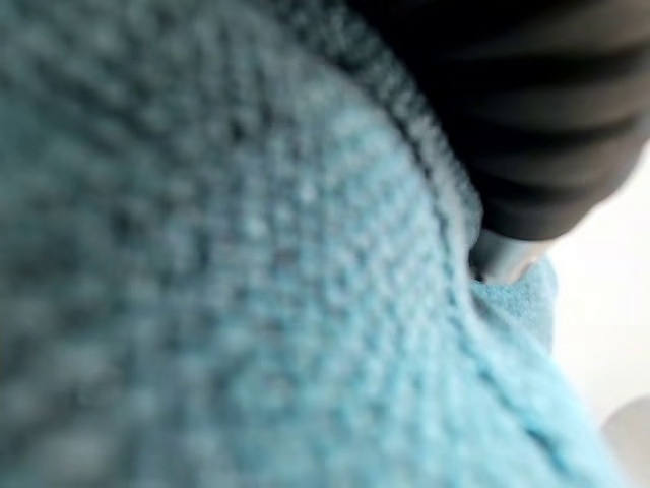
In this image, the depth of the blue knit located at (204, 254) is roughly 45 millimetres.
The direct distance between the blue knit located at (204, 254) and pixel (83, 435) works out to 24 millimetres.
Seen from the camera, pixel (151, 92) lies at a depth of 48 millimetres.
The actual distance between pixel (343, 403) and pixel (574, 432) is close to 62 millimetres.
Pixel (343, 403) lies at roughly 43 millimetres from the camera.
